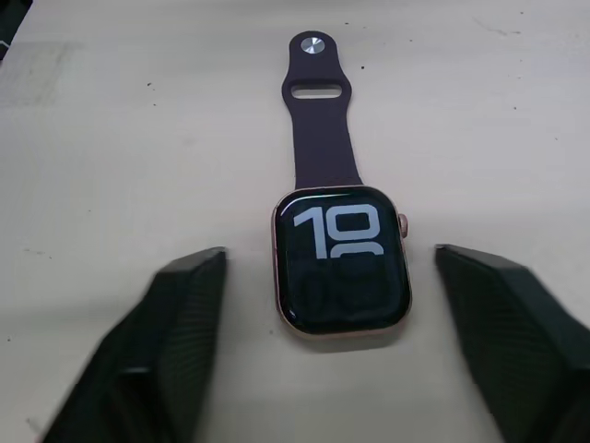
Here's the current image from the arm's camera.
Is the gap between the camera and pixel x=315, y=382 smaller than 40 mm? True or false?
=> false
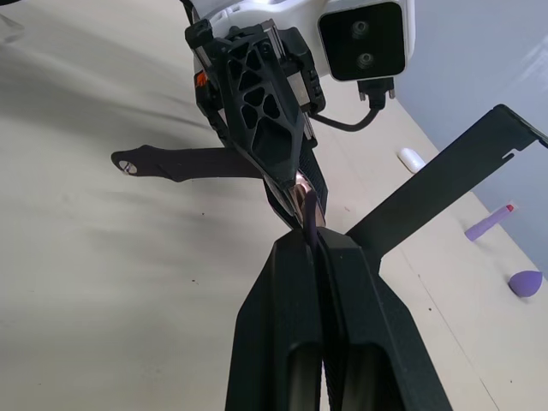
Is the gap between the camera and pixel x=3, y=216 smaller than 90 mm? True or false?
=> false
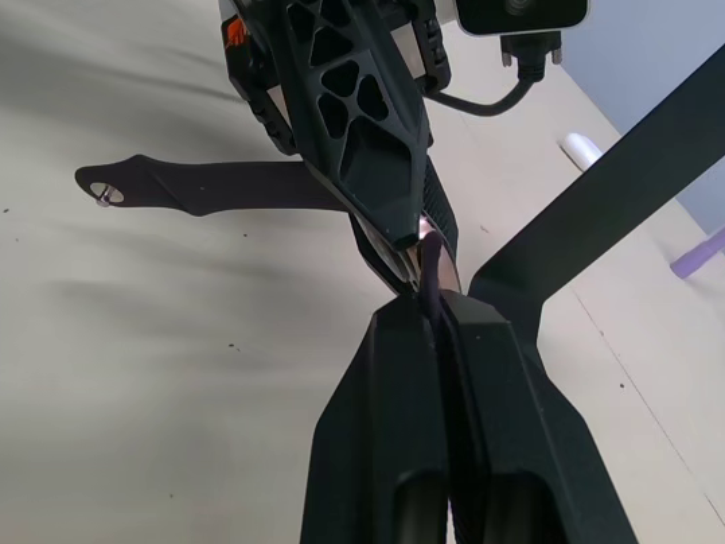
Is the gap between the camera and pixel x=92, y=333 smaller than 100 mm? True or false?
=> false
